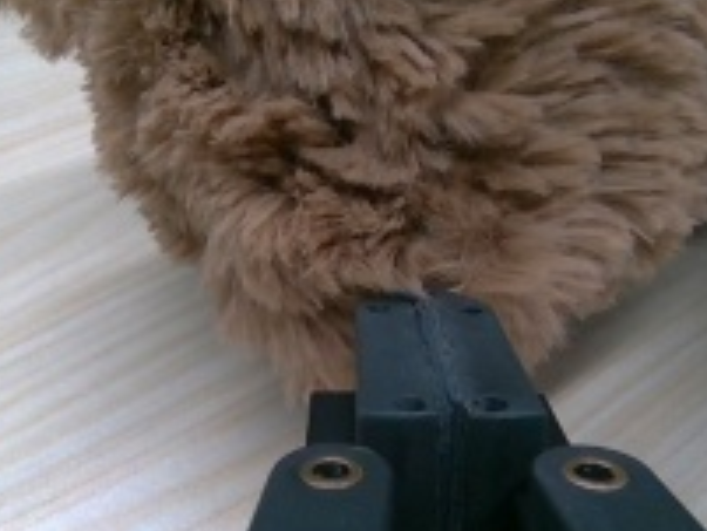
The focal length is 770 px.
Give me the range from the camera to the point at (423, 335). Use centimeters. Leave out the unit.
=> 9.4
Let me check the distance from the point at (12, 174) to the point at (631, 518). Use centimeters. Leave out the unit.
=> 22.5
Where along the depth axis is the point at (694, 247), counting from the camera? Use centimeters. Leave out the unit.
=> 19.5
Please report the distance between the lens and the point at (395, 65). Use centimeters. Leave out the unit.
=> 11.8
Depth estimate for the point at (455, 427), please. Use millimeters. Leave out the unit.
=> 78
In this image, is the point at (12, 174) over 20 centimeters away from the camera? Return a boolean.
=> True
